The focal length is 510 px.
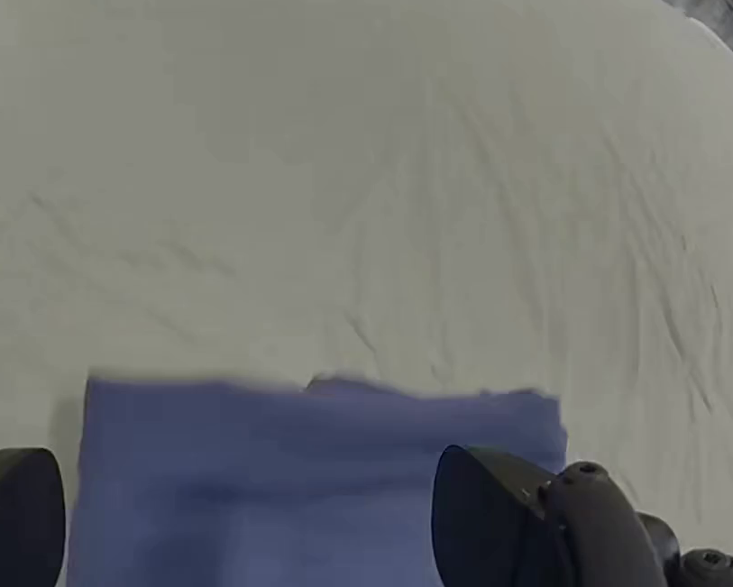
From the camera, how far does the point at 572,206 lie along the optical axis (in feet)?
1.366

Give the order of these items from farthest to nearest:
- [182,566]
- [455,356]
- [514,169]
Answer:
1. [514,169]
2. [455,356]
3. [182,566]

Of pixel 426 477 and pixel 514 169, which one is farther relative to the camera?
pixel 514 169

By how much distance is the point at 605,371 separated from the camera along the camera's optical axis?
35.4cm

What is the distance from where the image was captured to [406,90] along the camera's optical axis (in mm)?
406

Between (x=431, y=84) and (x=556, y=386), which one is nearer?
(x=556, y=386)

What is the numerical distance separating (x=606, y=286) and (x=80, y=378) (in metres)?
0.373

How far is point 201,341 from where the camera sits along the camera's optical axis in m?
0.255

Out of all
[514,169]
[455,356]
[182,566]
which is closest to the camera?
[182,566]

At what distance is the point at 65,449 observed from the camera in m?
0.207

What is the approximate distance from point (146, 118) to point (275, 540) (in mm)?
264

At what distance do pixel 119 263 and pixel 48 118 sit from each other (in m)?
0.120

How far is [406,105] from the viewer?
39.8cm

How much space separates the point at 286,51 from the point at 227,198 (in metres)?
0.162

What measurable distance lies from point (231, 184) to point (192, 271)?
66 mm

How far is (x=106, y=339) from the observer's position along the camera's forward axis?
0.771ft

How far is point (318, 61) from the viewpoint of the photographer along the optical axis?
385 mm

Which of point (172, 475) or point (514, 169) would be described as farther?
point (514, 169)

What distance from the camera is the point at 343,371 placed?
0.914ft

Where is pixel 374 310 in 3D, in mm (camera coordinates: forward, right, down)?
(304, 5, 10)

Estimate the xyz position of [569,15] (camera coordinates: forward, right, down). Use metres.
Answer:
(0.612, 0.300, -0.365)

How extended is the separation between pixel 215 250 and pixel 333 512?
0.155m

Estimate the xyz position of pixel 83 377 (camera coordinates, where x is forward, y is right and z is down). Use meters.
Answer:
(0.223, -0.136, 0.045)
